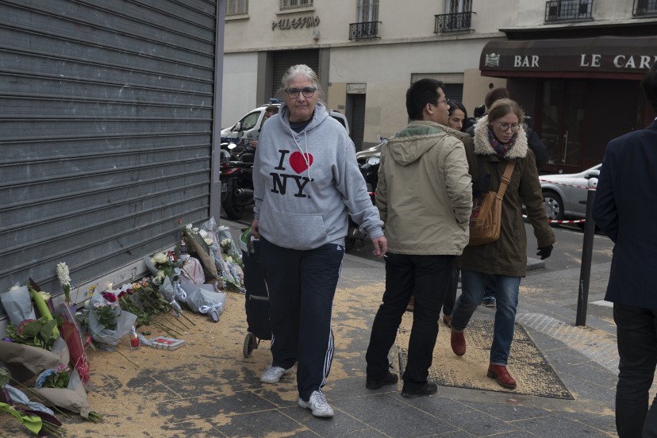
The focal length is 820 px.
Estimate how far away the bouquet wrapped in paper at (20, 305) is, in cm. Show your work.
Endpoints: (11, 287), (24, 321)
Physical size: about 20.3 cm
Size in pixels = sqrt((24 - 11)^2 + (321 - 287)^2) = 36 px
Distance from the camera = focal length * physical size / size in pixels = 820 * 20.3 / 36 = 462.4 cm
